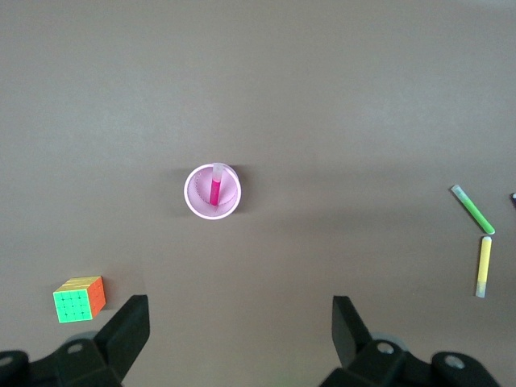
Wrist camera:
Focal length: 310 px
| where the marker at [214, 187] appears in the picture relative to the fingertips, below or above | above |
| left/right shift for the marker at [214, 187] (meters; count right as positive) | -0.07 |
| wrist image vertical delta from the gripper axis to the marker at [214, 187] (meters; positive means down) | -0.05 |
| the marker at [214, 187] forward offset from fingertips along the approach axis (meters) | 0.37 |
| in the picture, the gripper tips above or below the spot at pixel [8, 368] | above |
